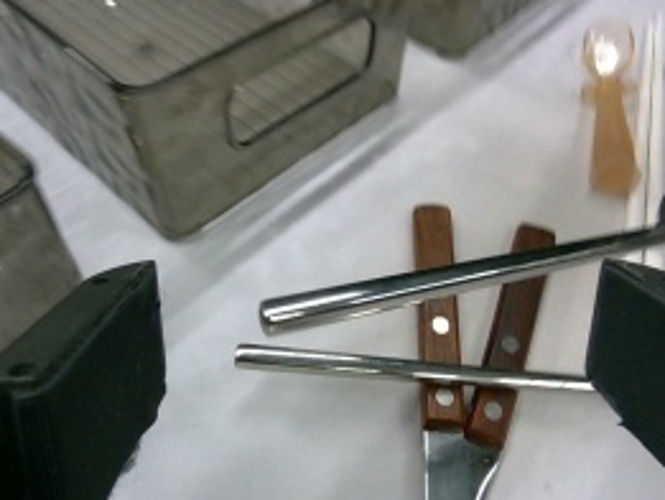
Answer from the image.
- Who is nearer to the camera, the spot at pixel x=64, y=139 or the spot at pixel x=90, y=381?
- The spot at pixel x=90, y=381 is in front.
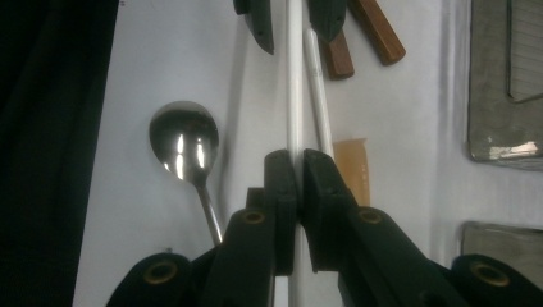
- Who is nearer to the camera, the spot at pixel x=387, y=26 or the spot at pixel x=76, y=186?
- The spot at pixel x=76, y=186 is in front.
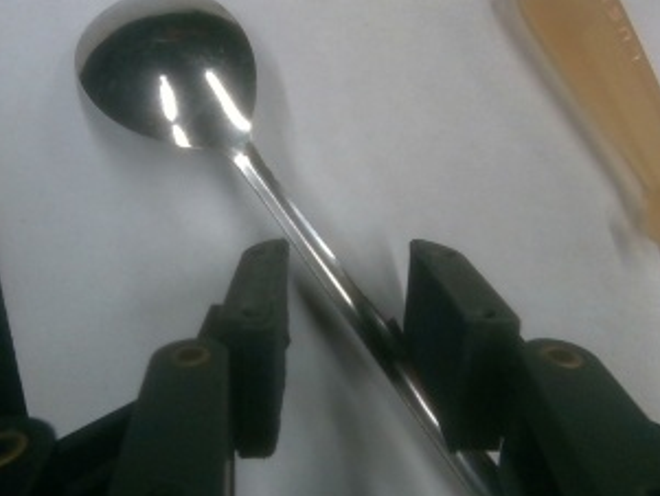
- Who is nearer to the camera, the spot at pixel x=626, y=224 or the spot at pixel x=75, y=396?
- The spot at pixel x=75, y=396 is in front.
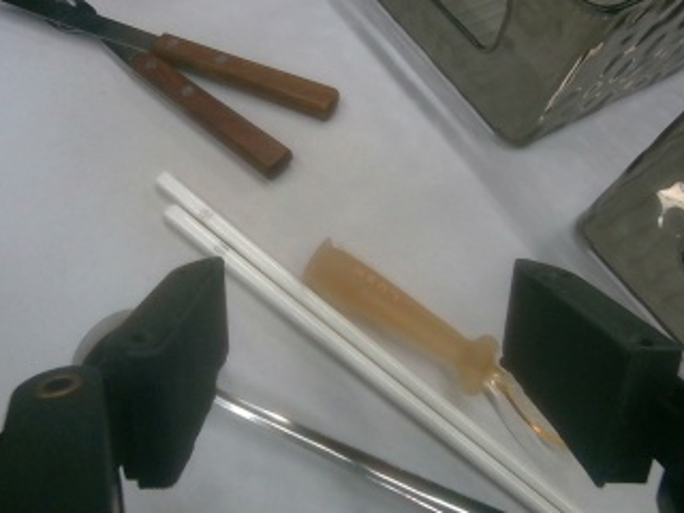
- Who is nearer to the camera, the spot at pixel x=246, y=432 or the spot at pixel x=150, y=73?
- The spot at pixel x=246, y=432 is in front.
